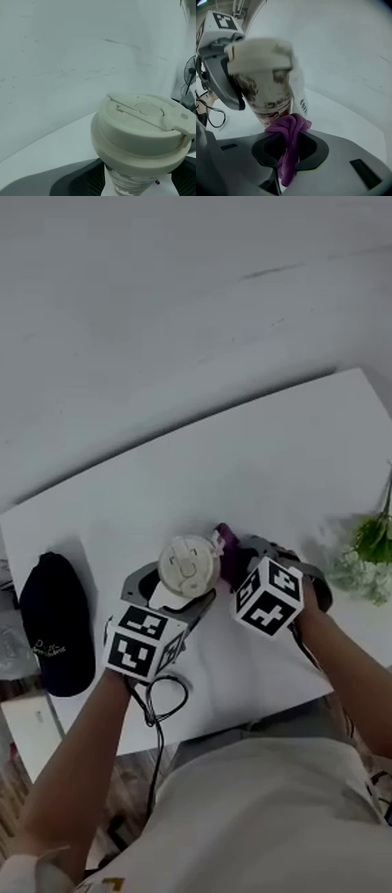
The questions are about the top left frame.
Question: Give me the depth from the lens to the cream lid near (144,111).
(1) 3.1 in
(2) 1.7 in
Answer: 1

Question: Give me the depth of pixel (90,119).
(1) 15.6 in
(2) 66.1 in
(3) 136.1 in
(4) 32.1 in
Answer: 1

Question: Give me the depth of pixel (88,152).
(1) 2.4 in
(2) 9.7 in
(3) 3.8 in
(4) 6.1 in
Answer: 2

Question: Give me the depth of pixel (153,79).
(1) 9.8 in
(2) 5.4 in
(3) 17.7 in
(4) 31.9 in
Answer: 4

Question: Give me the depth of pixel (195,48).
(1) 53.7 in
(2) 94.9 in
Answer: 1

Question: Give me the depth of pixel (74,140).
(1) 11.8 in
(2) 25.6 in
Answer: 1

